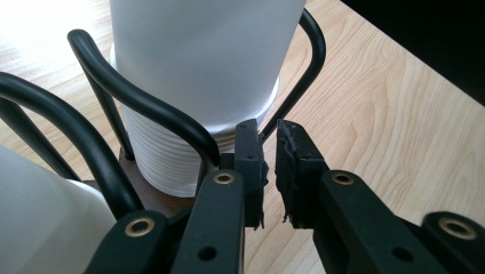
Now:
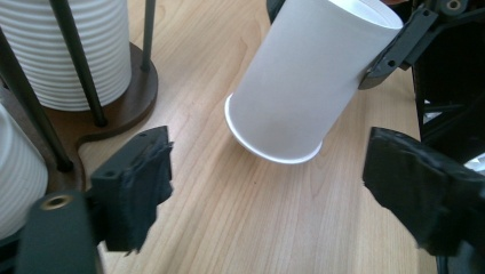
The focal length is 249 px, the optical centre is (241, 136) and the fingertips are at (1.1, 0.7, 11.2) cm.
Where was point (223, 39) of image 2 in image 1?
[332, 122]
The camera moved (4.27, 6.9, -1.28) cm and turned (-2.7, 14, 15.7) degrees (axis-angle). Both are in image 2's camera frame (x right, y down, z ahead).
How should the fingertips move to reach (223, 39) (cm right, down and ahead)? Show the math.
Same point in image 1: (332, 122)
Lens distortion: small
Corrected for the turn = (332, 122) rotated by (2.7, -14, -15.7) degrees = (260, 96)
Shift in y = 96 - 39 = 57 px
Pixels from centre = 96 - 136 = -40 px
Depth = (focal length · move down - pixels from centre · move ahead) / shift = (249 · 6.9 - (-40) · (-1.28)) / 57 = (1718.1 - 51.2) / 57 = 1666.9 / 57 = 29.2 cm
Right of the camera = (x - centre x) · depth / focal length = (223 - 241) · 29.2 / 249 = -2.1 cm
Down from the camera = (y - centre y) · depth / focal length = (39 - 136) · 29.2 / 249 = -11.4 cm
Offset = (right, down, depth) - fingertips = (-2.1, -11.4, 29.2) - (1.1, 0.7, 11.2) = (-3.2, -12.1, 18.0) cm
If I closed now, would that point be between the fingertips? no
